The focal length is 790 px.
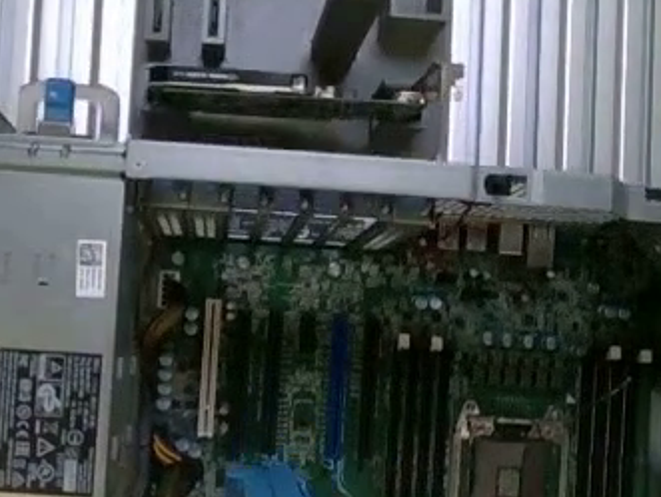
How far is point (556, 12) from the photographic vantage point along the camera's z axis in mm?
578

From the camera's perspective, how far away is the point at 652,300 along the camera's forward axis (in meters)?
0.530

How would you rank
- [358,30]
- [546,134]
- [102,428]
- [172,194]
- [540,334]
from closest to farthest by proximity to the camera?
1. [102,428]
2. [172,194]
3. [358,30]
4. [540,334]
5. [546,134]

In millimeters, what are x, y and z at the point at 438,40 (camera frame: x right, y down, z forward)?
(71, -138, 560)

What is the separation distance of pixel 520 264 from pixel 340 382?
5.51 inches

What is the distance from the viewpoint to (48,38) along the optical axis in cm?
52.0

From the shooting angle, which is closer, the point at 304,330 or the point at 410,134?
the point at 304,330

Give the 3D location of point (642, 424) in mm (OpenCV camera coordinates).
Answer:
(202, 116, 528)

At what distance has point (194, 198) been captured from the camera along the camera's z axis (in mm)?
389

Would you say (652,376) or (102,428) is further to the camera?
(652,376)

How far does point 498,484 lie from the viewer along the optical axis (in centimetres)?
50.7

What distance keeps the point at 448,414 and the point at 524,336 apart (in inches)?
2.78

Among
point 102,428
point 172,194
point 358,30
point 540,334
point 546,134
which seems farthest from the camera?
point 546,134

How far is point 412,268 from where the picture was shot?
1.698 feet

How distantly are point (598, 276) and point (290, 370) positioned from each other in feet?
0.690

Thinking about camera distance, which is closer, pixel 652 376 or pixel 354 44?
pixel 354 44

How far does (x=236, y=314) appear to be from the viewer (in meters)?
0.493

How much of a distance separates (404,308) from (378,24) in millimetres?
188

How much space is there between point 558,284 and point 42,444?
13.57 inches

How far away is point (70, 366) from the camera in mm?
337

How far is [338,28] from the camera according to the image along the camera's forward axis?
1.551 feet

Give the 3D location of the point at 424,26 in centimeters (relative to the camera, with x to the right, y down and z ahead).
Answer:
(5.8, -13.9, 52.7)

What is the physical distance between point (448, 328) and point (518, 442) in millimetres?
86
